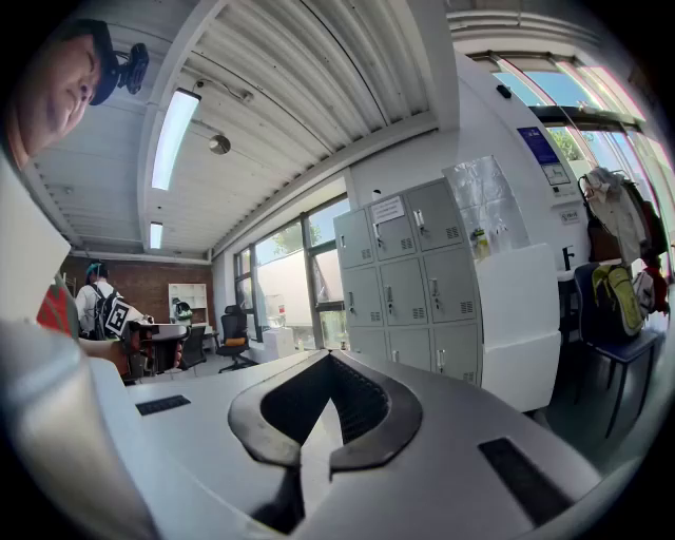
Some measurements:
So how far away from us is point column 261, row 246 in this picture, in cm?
The depth is 317.5 centimeters.
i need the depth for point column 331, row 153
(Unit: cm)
I'd estimate 171.7 centimeters.
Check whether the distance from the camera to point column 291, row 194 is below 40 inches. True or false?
False
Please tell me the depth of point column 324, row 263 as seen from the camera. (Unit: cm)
I'd estimate 228.0 centimeters.
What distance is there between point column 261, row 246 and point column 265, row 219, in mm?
That's roughly 787 millimeters.
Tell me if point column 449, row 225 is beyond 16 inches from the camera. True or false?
True
